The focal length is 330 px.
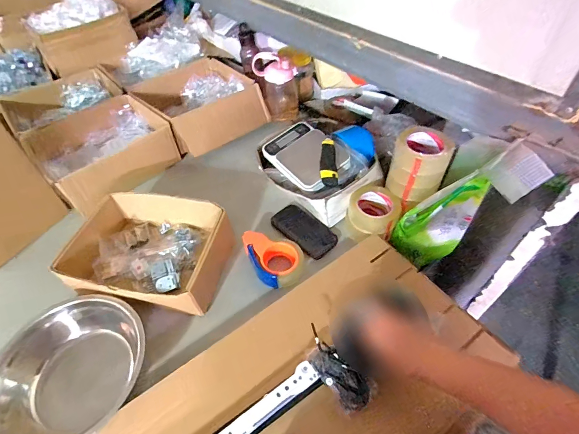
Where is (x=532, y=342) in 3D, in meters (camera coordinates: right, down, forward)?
(0.536, 0.278, 0.723)

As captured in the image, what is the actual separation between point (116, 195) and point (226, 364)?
47.5cm

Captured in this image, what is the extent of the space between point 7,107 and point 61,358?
3.016ft

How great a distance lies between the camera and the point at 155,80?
1.14m

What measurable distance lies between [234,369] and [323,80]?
0.99 meters

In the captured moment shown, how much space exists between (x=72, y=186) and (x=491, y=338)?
96.3 cm

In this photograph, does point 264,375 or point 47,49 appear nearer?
point 264,375

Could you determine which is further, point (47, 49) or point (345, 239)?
point (47, 49)

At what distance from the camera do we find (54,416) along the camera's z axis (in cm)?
54.6

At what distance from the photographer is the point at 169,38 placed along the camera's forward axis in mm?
1209

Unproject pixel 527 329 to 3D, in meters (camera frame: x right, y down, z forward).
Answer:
(0.527, 0.250, 0.725)

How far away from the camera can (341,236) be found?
2.561ft

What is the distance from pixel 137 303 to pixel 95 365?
132 mm

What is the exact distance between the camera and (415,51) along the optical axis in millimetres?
653

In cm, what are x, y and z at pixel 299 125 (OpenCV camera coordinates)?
(2.7, -25.4, 90.8)

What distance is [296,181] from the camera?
79.8 cm

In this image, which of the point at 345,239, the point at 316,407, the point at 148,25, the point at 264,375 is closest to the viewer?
the point at 316,407

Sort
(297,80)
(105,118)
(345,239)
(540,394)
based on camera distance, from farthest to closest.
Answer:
(297,80) > (105,118) > (345,239) > (540,394)

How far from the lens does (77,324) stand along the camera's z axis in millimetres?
591

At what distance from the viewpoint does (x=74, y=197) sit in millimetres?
819

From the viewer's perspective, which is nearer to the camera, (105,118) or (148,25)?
(105,118)

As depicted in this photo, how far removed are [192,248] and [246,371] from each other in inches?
11.70

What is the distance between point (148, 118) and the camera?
1.03 meters
